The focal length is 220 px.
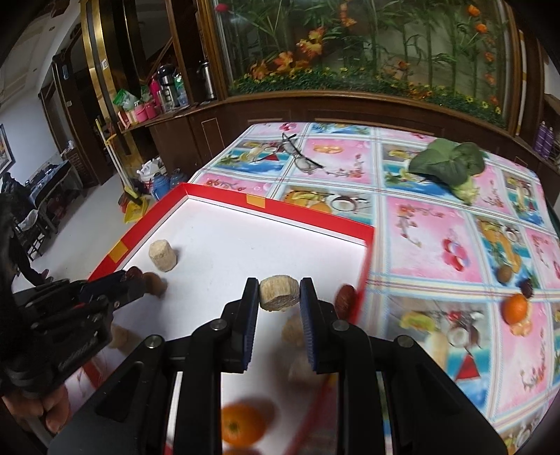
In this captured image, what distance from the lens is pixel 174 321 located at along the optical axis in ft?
0.525

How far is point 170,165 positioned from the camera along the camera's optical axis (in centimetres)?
135.5

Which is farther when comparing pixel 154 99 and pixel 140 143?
pixel 140 143

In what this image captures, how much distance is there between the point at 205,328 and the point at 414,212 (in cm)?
25.6

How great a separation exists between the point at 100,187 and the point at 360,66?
3.415 meters

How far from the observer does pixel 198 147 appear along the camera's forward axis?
1.192 metres

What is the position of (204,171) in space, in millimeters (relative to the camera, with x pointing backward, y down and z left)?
(-333, -98, 121)

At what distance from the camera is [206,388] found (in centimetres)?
4.6

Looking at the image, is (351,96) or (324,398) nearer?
(324,398)

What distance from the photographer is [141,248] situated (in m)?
0.226

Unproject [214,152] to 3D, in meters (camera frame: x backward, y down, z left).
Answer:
(-1.257, -0.495, 0.401)

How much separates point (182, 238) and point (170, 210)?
59mm

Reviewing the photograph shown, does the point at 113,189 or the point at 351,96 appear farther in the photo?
the point at 113,189

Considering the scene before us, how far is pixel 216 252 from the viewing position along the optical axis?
21.1 centimetres

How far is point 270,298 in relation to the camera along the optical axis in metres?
0.111

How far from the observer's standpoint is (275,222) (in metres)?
0.231

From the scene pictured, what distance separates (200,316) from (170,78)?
5.310 feet

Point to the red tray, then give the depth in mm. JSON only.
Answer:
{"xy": [280, 217], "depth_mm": 229}
